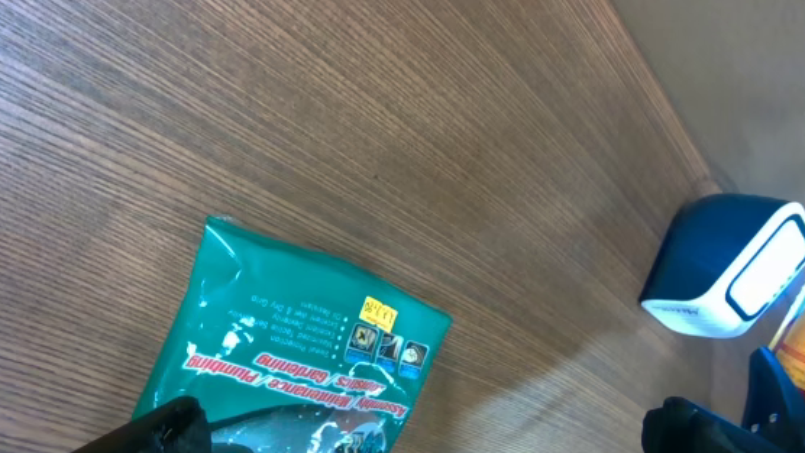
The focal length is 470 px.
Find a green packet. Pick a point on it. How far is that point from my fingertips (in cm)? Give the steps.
Where the fingertips would meet: pixel (429, 422), depth ≈ 9.5 cm
Green packet: pixel (303, 346), depth ≈ 21.9 cm
Ahead = object depth − fingertip depth = 21.9 − 9.5 = 12.4 cm
Right of the fingertips ≈ -6.0 cm
Down from the fingertips ≈ 0.9 cm
Total distance = √(ahead² + right² + down²) = √(12.4² + (-6.0)² + 0.9²) = 13.8 cm
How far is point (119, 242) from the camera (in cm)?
18.7
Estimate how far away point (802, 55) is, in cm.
30.3
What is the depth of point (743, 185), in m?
0.45
